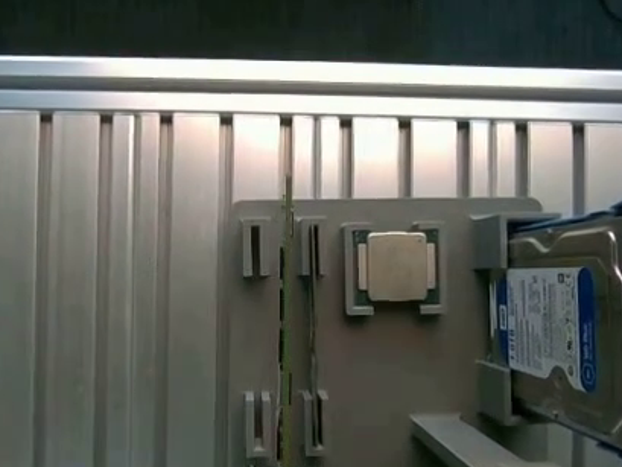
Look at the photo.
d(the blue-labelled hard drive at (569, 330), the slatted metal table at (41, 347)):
0.31 metres
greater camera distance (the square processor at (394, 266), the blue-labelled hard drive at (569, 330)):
The square processor
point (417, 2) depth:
1.33 metres
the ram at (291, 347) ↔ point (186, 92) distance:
0.18 metres
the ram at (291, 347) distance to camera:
0.38 metres
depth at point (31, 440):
0.37 metres
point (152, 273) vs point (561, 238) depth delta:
0.07 metres
